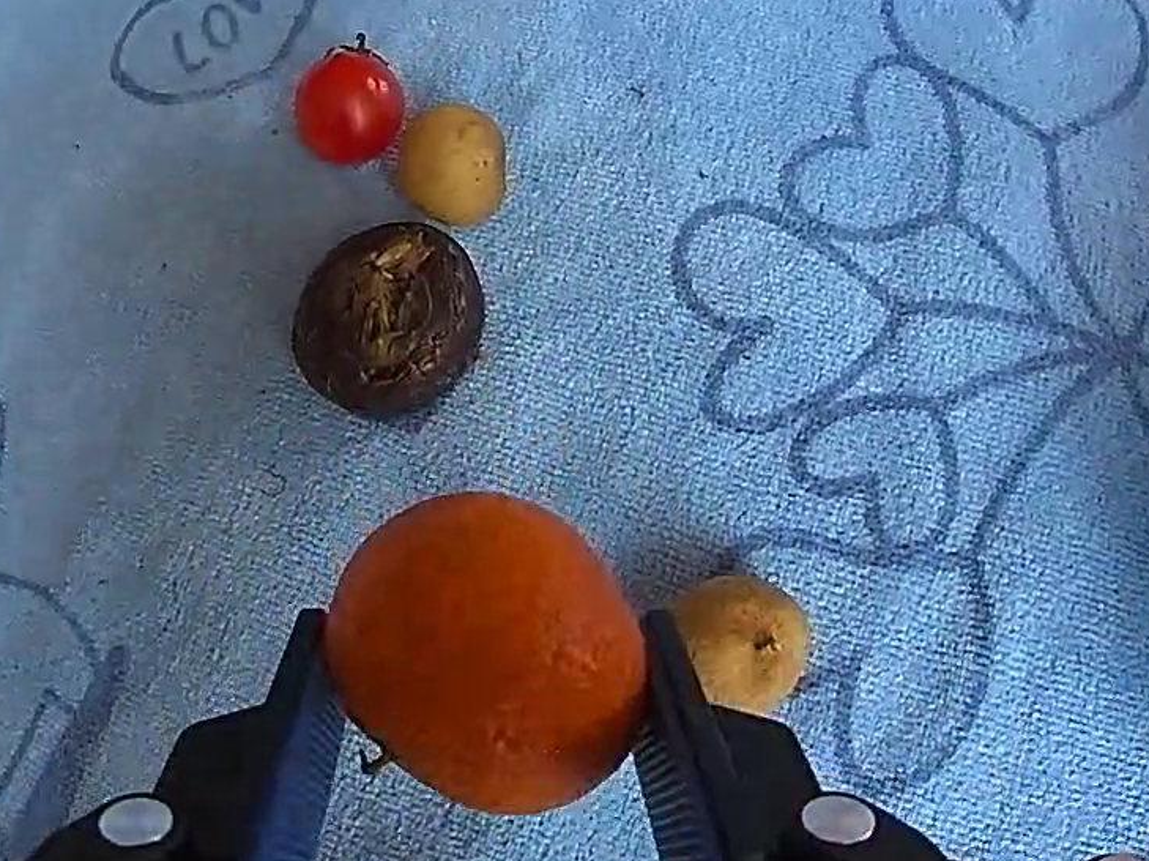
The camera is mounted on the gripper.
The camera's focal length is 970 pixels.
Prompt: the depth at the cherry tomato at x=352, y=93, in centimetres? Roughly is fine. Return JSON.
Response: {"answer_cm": 21}

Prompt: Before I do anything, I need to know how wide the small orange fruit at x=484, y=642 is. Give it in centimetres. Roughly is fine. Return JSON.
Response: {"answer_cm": 4}

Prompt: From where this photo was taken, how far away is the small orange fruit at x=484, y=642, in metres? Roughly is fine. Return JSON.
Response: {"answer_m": 0.10}

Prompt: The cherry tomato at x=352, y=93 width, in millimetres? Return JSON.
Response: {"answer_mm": 26}

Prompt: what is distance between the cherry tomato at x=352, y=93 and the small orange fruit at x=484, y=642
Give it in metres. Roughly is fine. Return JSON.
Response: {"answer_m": 0.15}

